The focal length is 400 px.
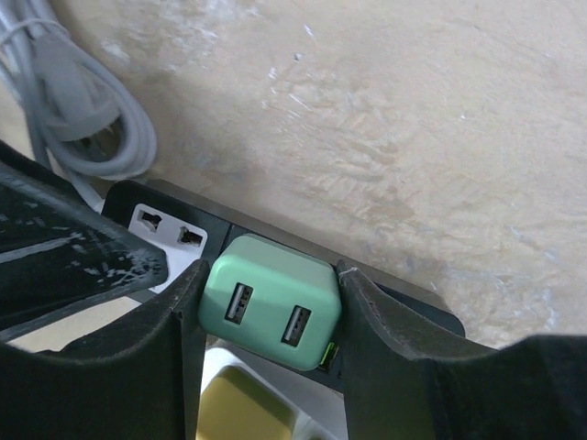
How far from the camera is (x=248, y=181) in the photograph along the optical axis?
0.205m

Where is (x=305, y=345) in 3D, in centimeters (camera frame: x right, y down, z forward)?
(0.3, 3.5, 11.2)

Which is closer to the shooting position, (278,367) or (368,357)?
(368,357)

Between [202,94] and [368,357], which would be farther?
[202,94]

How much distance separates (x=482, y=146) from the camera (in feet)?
0.590

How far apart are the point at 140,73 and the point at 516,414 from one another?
226 mm

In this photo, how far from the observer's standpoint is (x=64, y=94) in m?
0.170

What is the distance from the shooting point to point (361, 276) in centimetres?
12.4

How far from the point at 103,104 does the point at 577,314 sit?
229mm

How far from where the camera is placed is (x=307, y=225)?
200 millimetres

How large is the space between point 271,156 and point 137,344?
0.142 metres

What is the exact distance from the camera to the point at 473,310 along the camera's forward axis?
0.186 metres

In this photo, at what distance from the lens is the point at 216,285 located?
0.370 feet

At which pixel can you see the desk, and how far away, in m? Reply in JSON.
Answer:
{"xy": [430, 110], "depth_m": 0.183}

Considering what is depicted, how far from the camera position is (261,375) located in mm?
178

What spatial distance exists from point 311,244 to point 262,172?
44 millimetres

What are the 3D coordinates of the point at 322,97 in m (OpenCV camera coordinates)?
(0.014, -0.059, 0.193)

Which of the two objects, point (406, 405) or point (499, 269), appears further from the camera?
point (499, 269)
